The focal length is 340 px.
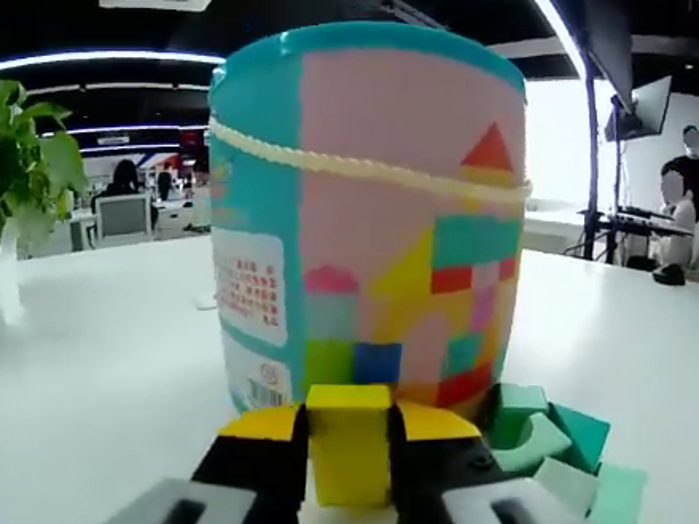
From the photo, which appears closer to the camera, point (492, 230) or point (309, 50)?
point (309, 50)

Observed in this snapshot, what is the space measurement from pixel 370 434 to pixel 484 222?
0.093 metres

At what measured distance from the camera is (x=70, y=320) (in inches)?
11.36

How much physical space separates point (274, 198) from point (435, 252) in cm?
6.5

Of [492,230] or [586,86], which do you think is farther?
[586,86]

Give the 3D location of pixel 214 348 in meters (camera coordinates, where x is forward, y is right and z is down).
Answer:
(0.274, -0.120, 0.077)

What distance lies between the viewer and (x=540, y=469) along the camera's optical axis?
0.103 metres

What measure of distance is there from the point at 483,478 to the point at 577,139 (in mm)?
5000

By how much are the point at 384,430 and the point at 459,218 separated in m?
0.084

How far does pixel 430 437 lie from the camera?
0.282 ft

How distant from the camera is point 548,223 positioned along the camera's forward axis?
1863 mm

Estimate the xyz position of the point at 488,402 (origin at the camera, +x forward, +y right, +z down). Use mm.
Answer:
(165, 78, 79)

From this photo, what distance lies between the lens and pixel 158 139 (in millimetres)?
5191

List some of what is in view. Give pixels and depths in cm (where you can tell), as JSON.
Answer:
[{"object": "yellow block", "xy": [351, 441], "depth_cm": 11.1}, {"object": "white table", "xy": [46, 397]}]

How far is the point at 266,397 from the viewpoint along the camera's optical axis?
0.509ft

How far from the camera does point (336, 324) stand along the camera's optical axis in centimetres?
13.1

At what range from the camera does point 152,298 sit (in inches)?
15.27

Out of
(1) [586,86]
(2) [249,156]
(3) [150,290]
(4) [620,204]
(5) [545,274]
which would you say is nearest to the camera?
(2) [249,156]
